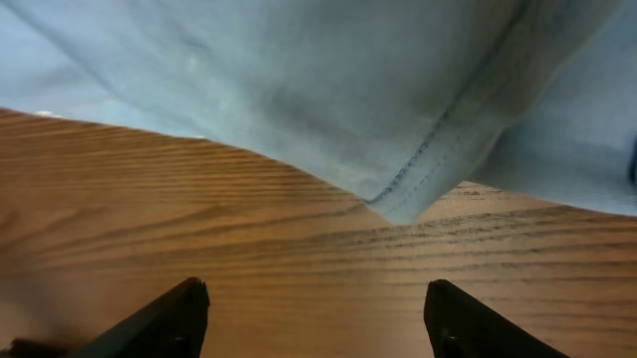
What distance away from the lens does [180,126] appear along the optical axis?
136 millimetres

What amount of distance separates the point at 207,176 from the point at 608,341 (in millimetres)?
187

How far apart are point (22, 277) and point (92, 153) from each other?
217 mm

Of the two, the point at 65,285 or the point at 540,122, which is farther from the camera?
the point at 65,285

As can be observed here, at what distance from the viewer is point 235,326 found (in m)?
0.22

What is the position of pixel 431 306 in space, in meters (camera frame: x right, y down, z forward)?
(0.033, 0.037, 0.092)

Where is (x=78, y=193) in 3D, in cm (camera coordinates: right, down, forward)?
(-14.1, 0.9, 19.0)

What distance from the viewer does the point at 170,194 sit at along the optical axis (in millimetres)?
165

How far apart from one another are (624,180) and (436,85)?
0.214 ft

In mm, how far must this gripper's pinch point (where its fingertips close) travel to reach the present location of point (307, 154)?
53

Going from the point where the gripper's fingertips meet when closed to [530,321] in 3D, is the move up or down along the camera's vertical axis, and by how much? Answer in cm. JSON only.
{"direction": "down", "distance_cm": 2.8}

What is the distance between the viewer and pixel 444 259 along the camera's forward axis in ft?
0.45

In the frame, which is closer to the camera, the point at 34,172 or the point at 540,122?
the point at 540,122

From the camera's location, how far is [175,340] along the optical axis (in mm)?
75

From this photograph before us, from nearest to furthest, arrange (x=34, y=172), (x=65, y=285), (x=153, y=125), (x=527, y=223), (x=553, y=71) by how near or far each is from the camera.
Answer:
(x=553, y=71) < (x=527, y=223) < (x=153, y=125) < (x=34, y=172) < (x=65, y=285)

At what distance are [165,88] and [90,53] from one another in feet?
0.11

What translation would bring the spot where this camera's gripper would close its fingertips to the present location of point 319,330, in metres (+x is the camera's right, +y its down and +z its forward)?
(0.003, 0.057, 0.098)

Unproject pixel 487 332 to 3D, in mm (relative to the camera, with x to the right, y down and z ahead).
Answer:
(34, 31, 63)

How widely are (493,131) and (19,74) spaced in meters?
0.20

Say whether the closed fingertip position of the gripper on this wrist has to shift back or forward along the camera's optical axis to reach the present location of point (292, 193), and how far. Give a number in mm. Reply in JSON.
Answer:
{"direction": "forward", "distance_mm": 47}

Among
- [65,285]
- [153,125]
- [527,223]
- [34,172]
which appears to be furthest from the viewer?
[65,285]

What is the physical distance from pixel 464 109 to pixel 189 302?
9.6cm

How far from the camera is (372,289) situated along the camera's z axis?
0.16 meters

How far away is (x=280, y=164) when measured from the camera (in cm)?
13.5

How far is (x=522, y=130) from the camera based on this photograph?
10.0cm

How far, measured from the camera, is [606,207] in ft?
0.34
